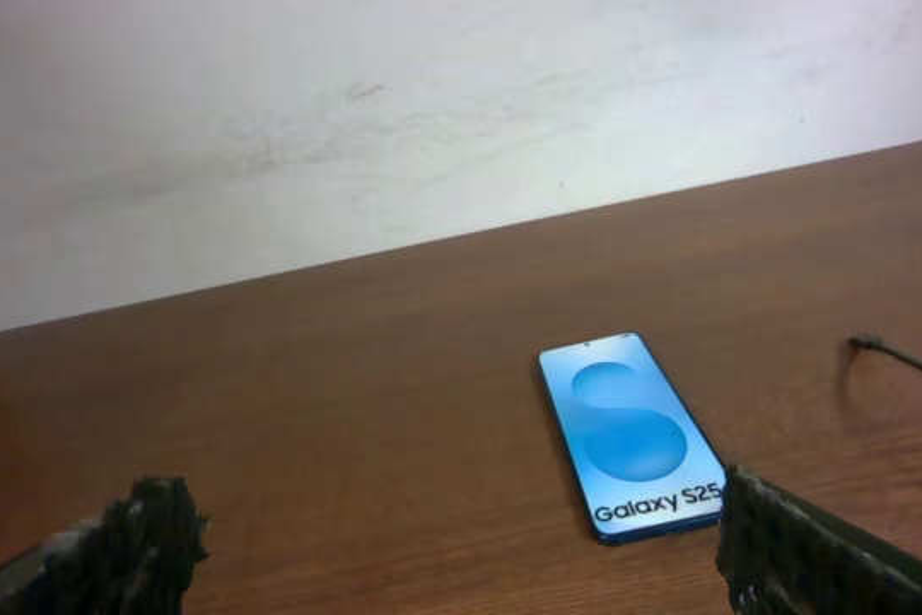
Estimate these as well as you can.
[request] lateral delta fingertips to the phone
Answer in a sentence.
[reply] The lateral move that lines the hand up with the phone is 101 millimetres right.
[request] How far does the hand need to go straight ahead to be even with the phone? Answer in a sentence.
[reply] Only counting the approach direction, the phone is forward of the fingertip plane by 158 millimetres.
